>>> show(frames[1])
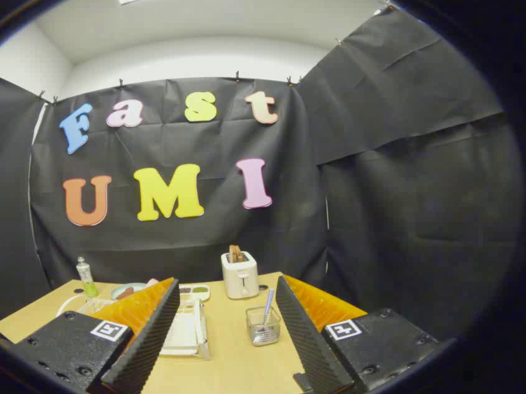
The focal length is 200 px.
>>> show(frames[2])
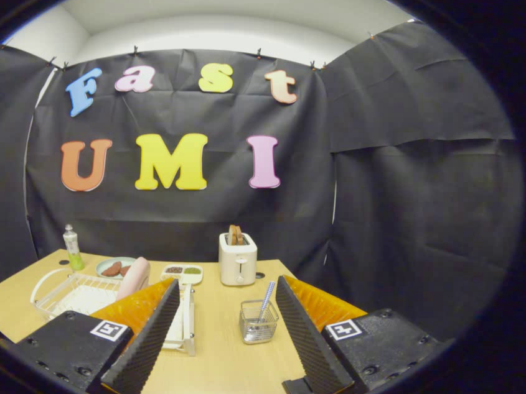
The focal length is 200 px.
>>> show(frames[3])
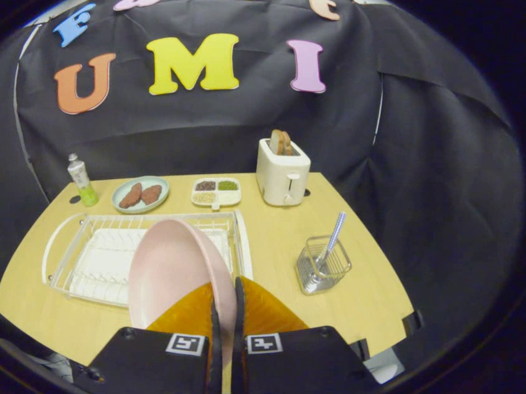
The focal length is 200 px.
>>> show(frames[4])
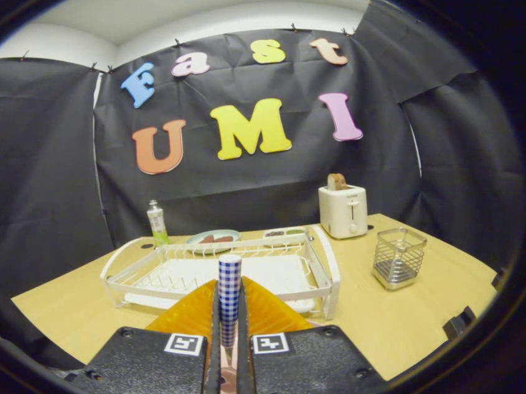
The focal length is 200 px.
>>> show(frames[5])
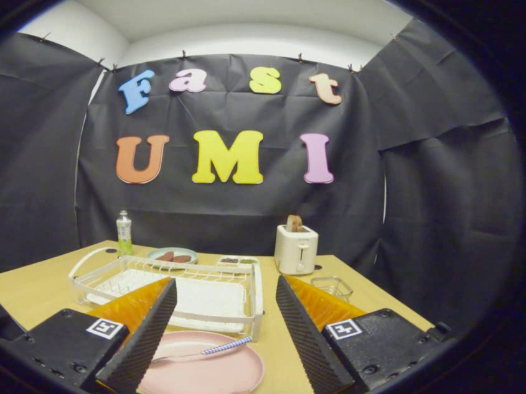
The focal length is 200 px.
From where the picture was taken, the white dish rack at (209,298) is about 40.6 centimetres away.
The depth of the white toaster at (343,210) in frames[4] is 56.0 centimetres.
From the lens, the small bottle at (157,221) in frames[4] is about 63.1 centimetres away.
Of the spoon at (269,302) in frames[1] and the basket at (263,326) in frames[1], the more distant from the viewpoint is the spoon.
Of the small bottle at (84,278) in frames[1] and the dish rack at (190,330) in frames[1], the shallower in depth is the dish rack.
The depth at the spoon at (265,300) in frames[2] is 38.0 centimetres.
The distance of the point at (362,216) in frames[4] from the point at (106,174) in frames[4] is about 118.2 centimetres.
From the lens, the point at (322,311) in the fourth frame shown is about 24.7 centimetres away.
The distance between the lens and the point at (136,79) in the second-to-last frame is 82.5 centimetres.
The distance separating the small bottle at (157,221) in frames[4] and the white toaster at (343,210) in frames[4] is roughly 61.5 centimetres.
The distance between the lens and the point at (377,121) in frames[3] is 83.0 centimetres.
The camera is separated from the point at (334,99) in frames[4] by 84.7 centimetres.
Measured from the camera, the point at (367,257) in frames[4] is 42.1 centimetres away.
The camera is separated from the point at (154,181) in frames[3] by 64.9 centimetres.
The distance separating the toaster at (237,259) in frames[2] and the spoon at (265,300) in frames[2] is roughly 23.9 centimetres.
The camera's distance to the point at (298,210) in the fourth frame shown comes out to 88.8 centimetres.
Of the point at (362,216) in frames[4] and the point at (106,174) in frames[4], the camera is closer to the point at (362,216) in frames[4].
